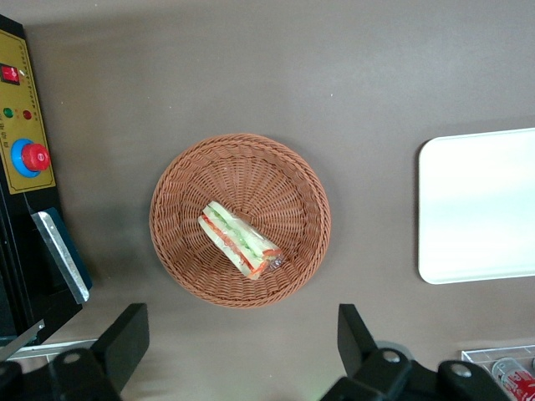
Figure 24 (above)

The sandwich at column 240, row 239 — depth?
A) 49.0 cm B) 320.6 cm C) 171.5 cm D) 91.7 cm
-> A
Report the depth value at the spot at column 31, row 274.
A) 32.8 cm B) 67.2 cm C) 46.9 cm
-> C
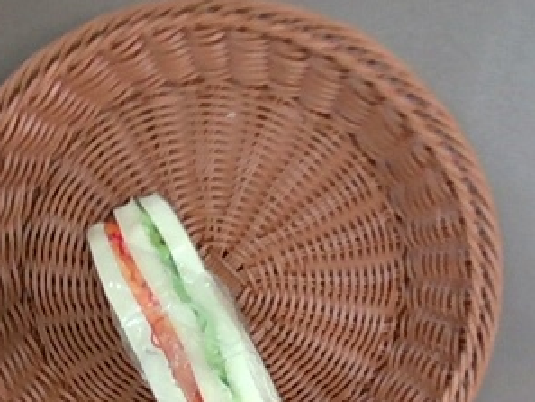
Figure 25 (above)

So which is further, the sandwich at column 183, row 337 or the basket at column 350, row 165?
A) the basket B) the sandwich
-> A
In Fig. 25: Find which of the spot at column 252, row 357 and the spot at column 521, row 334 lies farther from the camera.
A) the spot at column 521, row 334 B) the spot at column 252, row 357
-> A
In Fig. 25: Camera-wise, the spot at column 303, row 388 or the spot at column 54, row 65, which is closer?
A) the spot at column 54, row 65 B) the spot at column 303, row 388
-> A
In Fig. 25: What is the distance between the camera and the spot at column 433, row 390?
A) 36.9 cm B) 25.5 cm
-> A
